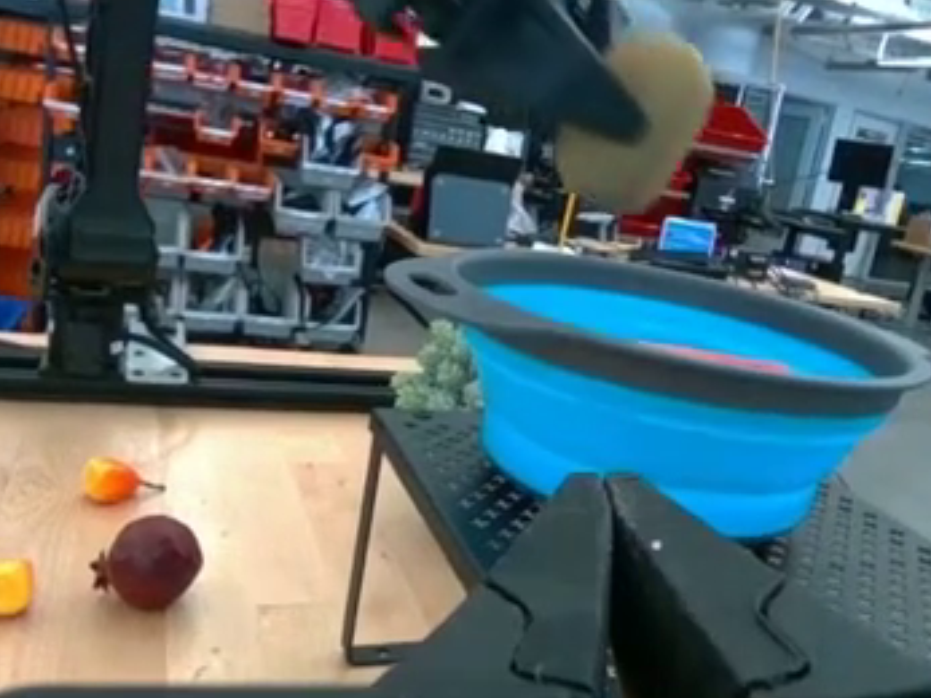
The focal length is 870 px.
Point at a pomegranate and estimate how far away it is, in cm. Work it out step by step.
Position in the image: (148, 565)
Edge pixels: (118, 537), (181, 592)
Size in pixels = sqrt((181 - 118)^2 + (592 - 537)^2) = 84 px
True size: about 4.4 cm
Depth = focal length * true size / size in pixels = 870 * 4.4 / 84 = 45.6 cm
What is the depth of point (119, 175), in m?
0.658
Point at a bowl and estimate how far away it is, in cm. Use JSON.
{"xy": [666, 377], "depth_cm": 27.2}
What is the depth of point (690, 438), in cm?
28.9
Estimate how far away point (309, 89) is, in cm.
235.6
